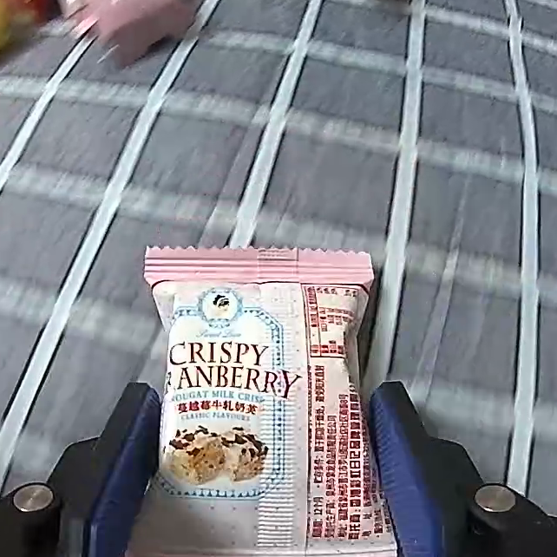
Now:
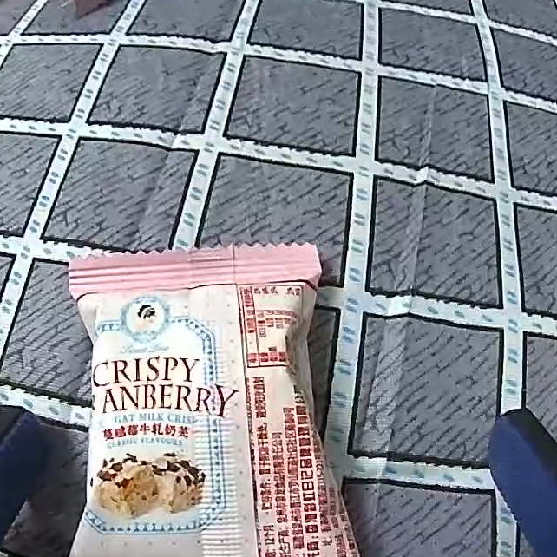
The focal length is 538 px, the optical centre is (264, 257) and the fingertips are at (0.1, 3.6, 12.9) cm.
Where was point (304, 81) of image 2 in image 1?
[343, 153]
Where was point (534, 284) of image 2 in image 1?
[550, 370]
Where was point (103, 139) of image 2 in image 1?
[143, 206]
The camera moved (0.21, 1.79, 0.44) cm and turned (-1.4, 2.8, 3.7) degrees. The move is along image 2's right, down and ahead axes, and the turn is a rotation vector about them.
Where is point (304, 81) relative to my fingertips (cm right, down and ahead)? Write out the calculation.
In image 1: (343, 153)
Lens distortion: too large to triangulate
Depth ~ 15.7 cm
Right of the camera ~ 1.2 cm
Down from the camera ~ -5.4 cm
Offset = (right, down, depth) - fingertips = (1.2, -5.4, 15.7) - (0.1, 3.6, 12.9) = (1.1, -9.0, 2.8) cm
Would closing now pinch that exact spot? no
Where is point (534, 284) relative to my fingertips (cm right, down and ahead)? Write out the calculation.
In image 1: (550, 370)
Lens distortion: too large to triangulate
Depth ~ 12.7 cm
Right of the camera ~ 7.0 cm
Down from the camera ~ 0.7 cm
Offset = (right, down, depth) - fingertips = (7.0, 0.7, 12.7) - (0.1, 3.6, 12.9) = (6.9, -2.9, -0.2) cm
Would closing now pinch that exact spot? no
